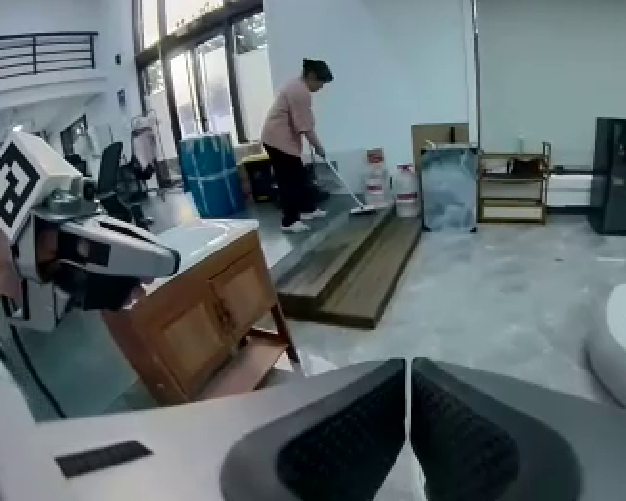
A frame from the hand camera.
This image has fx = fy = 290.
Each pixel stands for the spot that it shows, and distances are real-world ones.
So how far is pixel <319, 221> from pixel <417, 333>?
My estimate is 143.3 cm.
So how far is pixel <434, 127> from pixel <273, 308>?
My estimate is 230.3 cm.
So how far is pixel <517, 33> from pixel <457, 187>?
My estimate is 173.2 cm.
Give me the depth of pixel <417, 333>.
I'd say 144.8 cm.
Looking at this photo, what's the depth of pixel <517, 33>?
About 185.7 cm from the camera.
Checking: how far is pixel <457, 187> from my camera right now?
About 221.7 cm.
